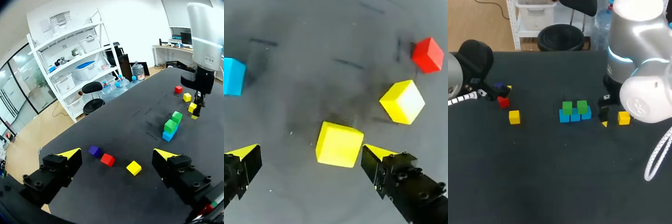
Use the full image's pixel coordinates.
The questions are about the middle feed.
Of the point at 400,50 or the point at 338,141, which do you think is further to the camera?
the point at 400,50

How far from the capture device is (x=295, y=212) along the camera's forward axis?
13.4 centimetres

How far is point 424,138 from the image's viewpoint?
16.3cm

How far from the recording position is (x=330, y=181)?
0.138 m

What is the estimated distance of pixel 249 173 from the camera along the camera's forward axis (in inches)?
3.01

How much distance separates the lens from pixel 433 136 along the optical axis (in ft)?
0.550

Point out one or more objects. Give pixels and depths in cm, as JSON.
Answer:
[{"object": "red cube", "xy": [428, 54], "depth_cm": 12.1}]

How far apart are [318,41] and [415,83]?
0.126 metres

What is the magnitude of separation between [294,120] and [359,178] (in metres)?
0.096

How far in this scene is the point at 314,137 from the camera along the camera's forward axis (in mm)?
131

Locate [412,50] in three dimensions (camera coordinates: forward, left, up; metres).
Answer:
(0.149, -0.102, 0.075)

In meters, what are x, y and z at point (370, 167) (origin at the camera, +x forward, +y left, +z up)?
(0.098, -0.026, -0.042)

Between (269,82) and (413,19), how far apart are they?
0.212 metres

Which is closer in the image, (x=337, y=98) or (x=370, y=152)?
(x=370, y=152)

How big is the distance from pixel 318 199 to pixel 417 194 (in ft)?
0.402

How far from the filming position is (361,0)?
0.131 metres

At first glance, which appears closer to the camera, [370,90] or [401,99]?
[401,99]

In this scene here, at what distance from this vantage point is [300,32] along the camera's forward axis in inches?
4.72
